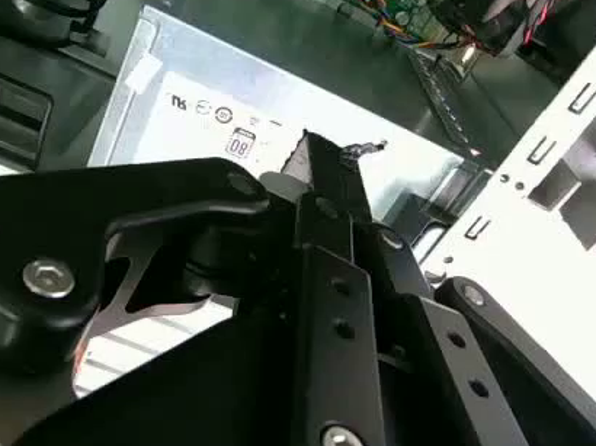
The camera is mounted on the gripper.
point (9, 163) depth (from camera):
8.6 in.
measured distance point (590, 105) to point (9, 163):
8.4 in.
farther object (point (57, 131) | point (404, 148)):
Point (57, 131).
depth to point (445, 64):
13.3 in.
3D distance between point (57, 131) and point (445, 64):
8.6 in.
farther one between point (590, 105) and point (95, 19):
Point (95, 19).
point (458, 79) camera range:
12.2 in.
